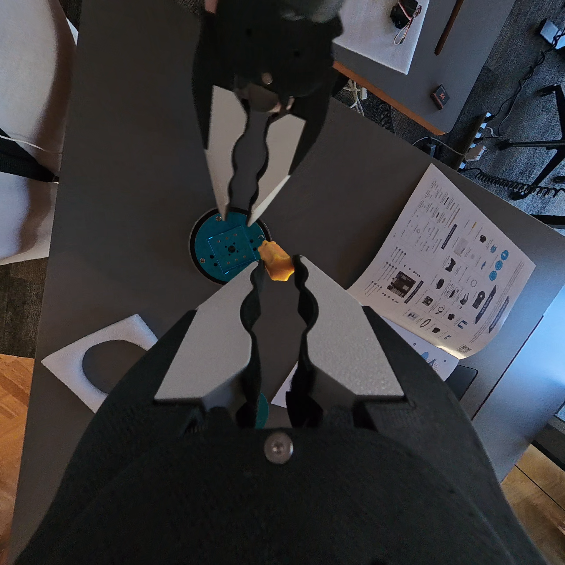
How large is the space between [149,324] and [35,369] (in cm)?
14.4

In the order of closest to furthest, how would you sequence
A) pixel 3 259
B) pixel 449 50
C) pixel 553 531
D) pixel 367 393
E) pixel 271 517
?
pixel 271 517 < pixel 367 393 < pixel 3 259 < pixel 449 50 < pixel 553 531

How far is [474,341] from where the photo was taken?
40.5 cm

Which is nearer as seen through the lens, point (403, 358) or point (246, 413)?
point (403, 358)

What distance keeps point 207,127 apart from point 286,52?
0.069 meters

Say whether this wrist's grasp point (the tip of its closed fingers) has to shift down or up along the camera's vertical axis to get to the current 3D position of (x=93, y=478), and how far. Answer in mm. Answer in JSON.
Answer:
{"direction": "down", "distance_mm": 54}

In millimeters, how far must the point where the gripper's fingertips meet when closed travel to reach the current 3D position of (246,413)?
274

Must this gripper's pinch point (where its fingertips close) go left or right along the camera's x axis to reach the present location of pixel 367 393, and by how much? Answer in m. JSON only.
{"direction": "right", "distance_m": 0.025}

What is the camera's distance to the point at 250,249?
27.8cm

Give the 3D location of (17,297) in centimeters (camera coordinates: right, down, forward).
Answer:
(-143.5, 8.2, 128.3)

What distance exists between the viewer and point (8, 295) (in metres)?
1.272

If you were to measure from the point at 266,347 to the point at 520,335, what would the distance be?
1.597 ft

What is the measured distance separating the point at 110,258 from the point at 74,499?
27.9cm

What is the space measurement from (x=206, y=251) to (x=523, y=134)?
2.330 meters

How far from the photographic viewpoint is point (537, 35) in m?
1.387

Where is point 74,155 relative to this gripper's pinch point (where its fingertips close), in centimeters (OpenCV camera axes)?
(-20.3, -11.2, 8.0)

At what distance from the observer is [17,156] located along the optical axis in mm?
220

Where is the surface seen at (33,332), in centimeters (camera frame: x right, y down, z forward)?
(-142.2, 28.3, 135.2)

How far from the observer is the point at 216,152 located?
0.183 m

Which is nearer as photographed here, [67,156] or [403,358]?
[403,358]

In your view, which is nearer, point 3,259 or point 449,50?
point 3,259

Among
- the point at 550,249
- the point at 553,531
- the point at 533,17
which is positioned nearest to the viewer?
the point at 550,249

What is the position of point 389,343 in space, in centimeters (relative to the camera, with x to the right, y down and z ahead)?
(3.6, 2.0, 7.9)

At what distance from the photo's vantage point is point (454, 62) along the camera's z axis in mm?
716

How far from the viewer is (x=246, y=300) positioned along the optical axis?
100 mm

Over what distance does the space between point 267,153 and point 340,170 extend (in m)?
0.133

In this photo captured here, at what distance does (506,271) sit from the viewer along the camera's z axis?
1.263ft
